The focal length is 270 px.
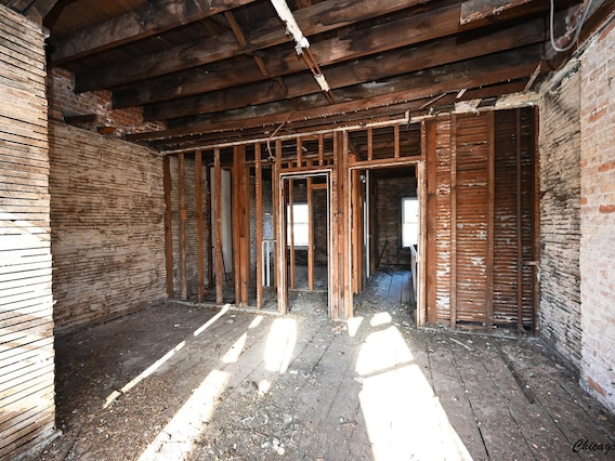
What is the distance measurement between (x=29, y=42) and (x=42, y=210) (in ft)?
3.38

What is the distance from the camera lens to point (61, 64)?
9.52 feet

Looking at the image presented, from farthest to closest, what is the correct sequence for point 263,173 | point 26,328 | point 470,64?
point 263,173 > point 470,64 > point 26,328

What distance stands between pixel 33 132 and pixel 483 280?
4320 millimetres

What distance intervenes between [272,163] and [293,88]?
1.59 metres

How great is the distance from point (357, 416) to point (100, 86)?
4243 mm

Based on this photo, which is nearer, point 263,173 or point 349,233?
point 349,233

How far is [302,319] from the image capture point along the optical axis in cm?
389

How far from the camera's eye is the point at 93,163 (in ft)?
12.1

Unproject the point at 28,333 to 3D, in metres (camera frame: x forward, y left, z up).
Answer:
(1.62, 1.66, -0.62)

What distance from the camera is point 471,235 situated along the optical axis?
10.8 feet

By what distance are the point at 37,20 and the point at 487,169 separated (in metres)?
4.16

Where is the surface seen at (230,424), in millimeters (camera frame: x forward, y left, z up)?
(1861, 530, -1337)

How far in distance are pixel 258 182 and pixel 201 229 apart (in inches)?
56.9

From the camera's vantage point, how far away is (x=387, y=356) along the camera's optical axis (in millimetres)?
2786

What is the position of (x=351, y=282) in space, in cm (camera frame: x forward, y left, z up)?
(389, -64, -76)

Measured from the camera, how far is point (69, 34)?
8.42ft

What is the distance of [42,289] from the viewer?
171cm

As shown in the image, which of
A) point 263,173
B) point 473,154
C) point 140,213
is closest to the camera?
point 473,154

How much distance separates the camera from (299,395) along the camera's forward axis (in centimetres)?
217

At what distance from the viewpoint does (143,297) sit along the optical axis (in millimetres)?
4469

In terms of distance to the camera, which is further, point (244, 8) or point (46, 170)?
point (244, 8)

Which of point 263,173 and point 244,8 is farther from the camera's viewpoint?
point 263,173
